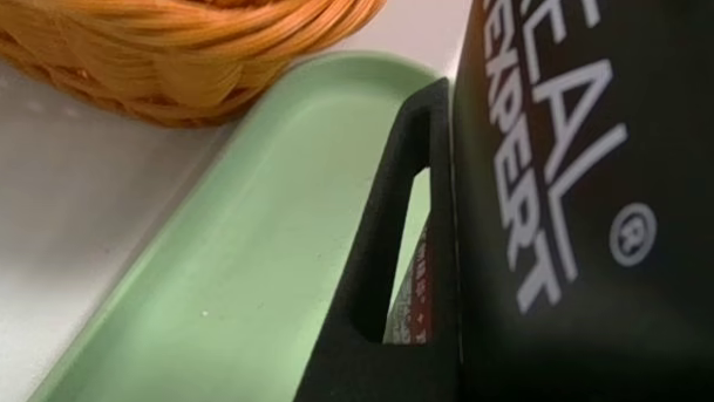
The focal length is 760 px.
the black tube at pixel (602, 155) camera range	2.3 in
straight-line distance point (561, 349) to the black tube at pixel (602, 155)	0.6 in
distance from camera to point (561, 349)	2.4 in
